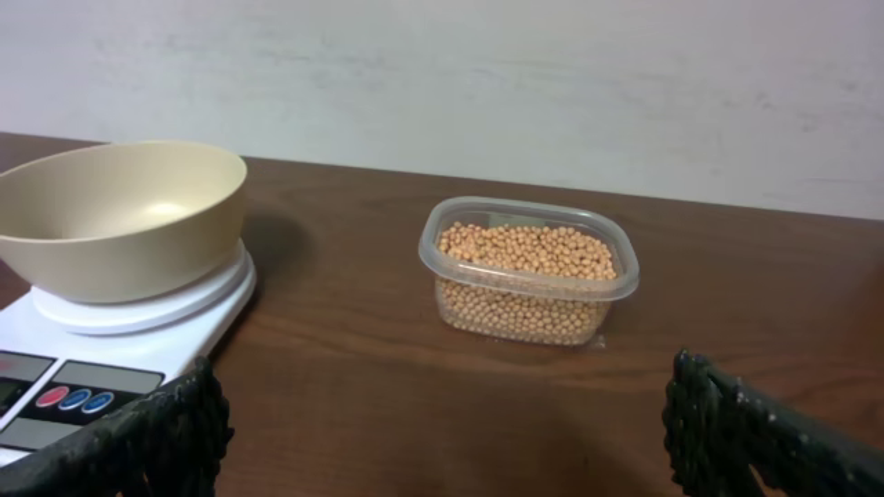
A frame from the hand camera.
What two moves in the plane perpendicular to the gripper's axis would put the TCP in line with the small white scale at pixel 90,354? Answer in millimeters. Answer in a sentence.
Move the gripper 229 mm to the left and 115 mm down.
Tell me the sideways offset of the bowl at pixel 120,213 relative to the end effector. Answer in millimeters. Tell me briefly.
Approximately 273 mm to the left.
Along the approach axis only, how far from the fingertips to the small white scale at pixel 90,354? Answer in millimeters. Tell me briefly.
Roughly 162 mm ahead of the tips.
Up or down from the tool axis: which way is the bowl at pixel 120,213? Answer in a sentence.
For pointing at the bowl at pixel 120,213, the required vertical shift in the gripper's frame is down.
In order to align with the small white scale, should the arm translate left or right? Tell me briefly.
left
